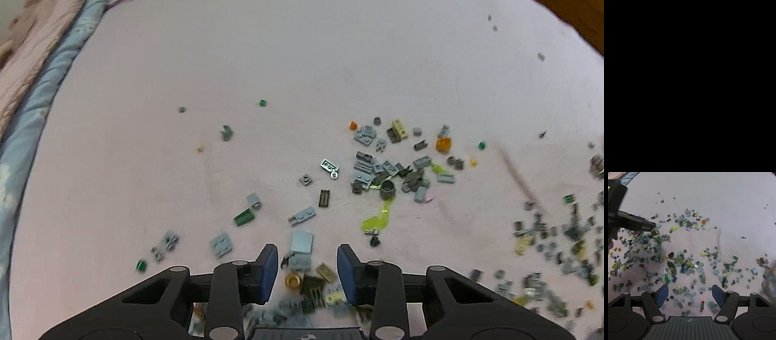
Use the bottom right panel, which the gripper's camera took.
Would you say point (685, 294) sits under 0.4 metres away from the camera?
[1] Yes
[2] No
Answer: 1
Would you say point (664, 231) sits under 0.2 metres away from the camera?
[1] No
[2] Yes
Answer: 1
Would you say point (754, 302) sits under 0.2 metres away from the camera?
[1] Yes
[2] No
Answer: 1
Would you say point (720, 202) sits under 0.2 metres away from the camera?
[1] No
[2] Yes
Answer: 1
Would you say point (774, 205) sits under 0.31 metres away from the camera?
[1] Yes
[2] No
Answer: 2
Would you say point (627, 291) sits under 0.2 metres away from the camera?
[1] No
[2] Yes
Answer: 1
